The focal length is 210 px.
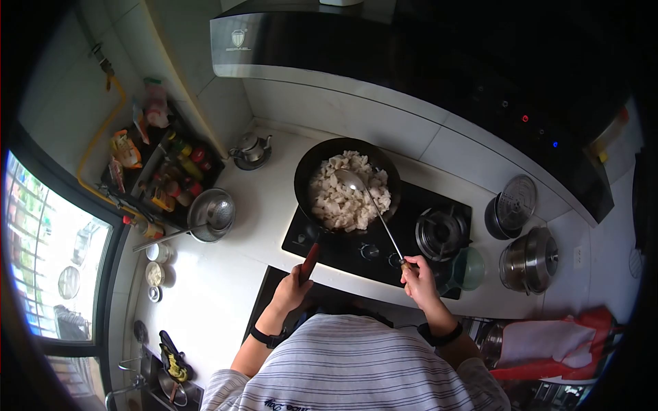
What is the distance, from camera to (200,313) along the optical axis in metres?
0.631

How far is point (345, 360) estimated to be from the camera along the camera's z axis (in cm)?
24.7

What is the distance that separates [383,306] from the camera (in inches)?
46.78

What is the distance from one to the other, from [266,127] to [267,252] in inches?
22.72

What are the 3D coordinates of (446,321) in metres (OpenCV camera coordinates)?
(0.249, 0.251, 0.339)

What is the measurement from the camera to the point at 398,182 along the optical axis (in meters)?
0.665

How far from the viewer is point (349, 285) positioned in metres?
0.718

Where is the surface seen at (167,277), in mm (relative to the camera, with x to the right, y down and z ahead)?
(-693, 329, 671)

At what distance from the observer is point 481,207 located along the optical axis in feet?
2.740

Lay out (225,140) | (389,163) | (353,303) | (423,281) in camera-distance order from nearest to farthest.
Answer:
(423,281) → (389,163) → (225,140) → (353,303)

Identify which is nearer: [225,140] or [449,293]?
[449,293]

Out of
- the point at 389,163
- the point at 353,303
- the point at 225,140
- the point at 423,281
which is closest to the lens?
the point at 423,281

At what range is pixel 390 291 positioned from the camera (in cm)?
71.3

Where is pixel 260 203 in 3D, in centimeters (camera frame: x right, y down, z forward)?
(-27.5, 0.9, 83.8)

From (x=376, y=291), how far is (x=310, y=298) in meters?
0.657

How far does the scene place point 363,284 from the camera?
72.2 centimetres

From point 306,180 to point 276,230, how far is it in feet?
0.784

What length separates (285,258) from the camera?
74.2 centimetres

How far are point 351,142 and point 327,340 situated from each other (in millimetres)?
639

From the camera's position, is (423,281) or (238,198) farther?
(238,198)

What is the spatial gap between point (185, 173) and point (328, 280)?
0.725m

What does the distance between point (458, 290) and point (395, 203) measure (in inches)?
18.97
